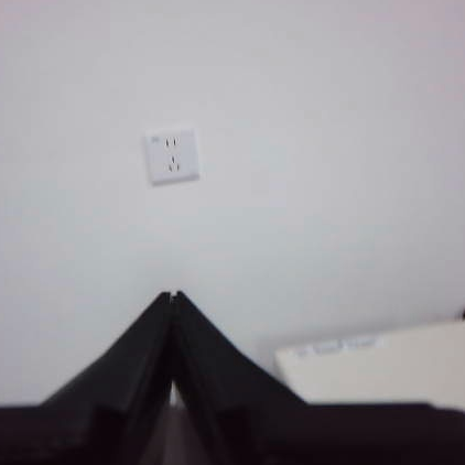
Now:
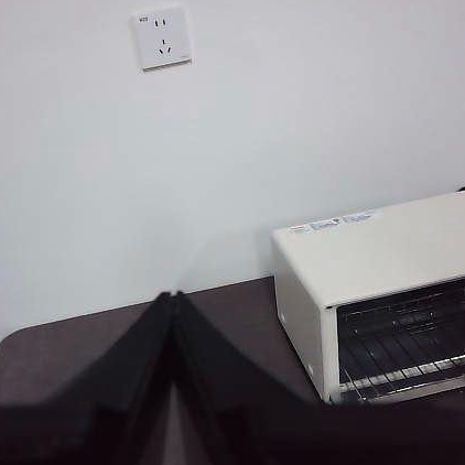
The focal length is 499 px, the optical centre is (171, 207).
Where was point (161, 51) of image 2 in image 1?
[170, 167]
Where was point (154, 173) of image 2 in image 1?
[158, 281]
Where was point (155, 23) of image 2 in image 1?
[166, 143]
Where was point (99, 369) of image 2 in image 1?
on the gripper
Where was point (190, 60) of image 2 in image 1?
[198, 176]
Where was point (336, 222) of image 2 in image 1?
[339, 346]
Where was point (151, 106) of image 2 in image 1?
[158, 217]
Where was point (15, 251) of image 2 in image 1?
[13, 355]
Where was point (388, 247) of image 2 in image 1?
[393, 382]
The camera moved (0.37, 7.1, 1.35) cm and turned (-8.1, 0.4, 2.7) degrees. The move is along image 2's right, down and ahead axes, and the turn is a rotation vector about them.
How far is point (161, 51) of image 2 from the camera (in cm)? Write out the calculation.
Same point in image 1: (170, 167)
Lens distortion: small
With the camera's turn undone = (170, 167) rotated by (8.1, -0.4, -2.7) degrees = (163, 95)
Shift in y = 95 - 51 = 44 px
Pixels from centre = 95 - 207 = -112 px
Depth = (focal length * move down - pixels from centre * move ahead) / shift = (499 * 7.1 - (-112) * 1.35) / 44 = (3542.9 - (-151.2)) / 44 = 3694.1 / 44 = 84.0 cm
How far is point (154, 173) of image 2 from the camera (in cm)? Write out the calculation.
Same point in image 1: (158, 281)
Lens distortion: small
With the camera's turn undone = (158, 281) rotated by (8.1, -0.4, -2.7) degrees = (156, 211)
Shift in y = 211 - 173 = 38 px
Pixels from centre = 211 - 207 = 4 px
Depth = (focal length * move down - pixels from centre * move ahead) / shift = (499 * 7.1 - 4 * 1.35) / 38 = (3542.9 - 5.4) / 38 = 3537.5 / 38 = 93.1 cm
